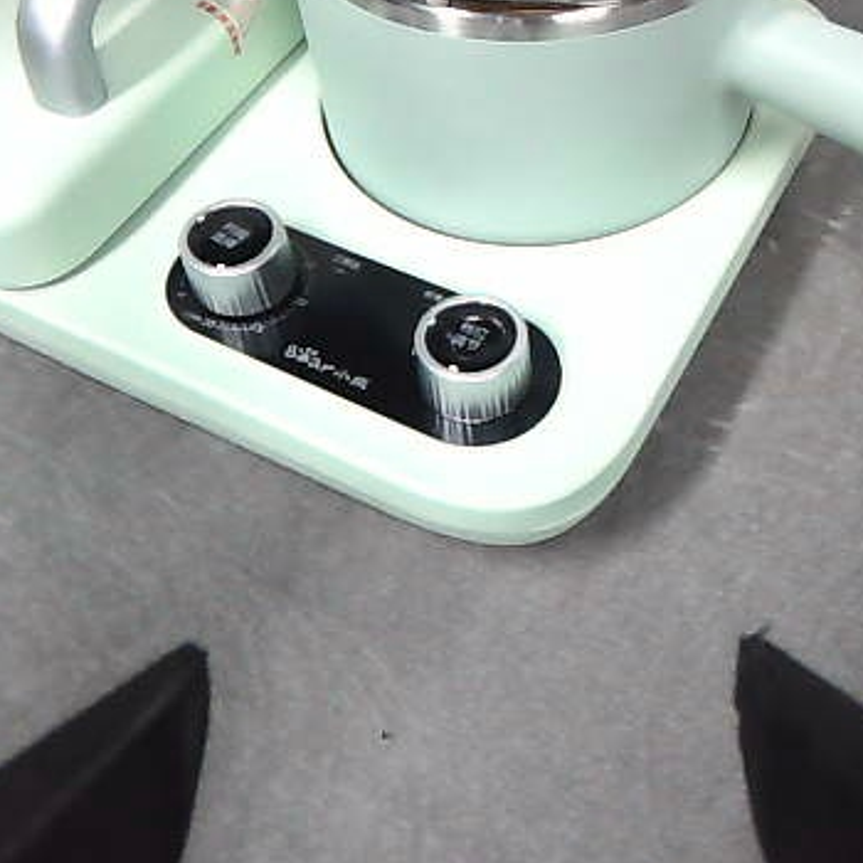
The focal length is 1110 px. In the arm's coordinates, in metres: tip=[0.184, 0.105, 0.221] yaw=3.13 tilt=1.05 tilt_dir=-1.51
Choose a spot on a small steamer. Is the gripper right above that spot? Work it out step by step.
Small steamer: at (519, 97)
Going straight down, the gripper lands: below the image
Offset right in the image: about 0.004 m
Offset up in the image: about 0.212 m
Image right, in the arm's axes = (cos(yaw), sin(yaw)) = (cos(3.13), sin(3.13)) = (-1.000, 0.012)
Image up, in the arm's axes = (-sin(yaw), cos(yaw)) = (-0.012, -1.000)
Move = offset right * image right + offset up * image up = 0.004 * (-1.000, 0.012) + 0.212 * (-0.012, -1.000) = (-0.007, -0.212) m
New position = tip + move = (0.184, 0.105) + (-0.007, -0.212) = (0.177, -0.107) m
Length of the move = sqrt((-0.007)^2 + (-0.212)^2) = 0.212 m
Lined up (within 0.02 m)? 0.212 >= 0.02, so no
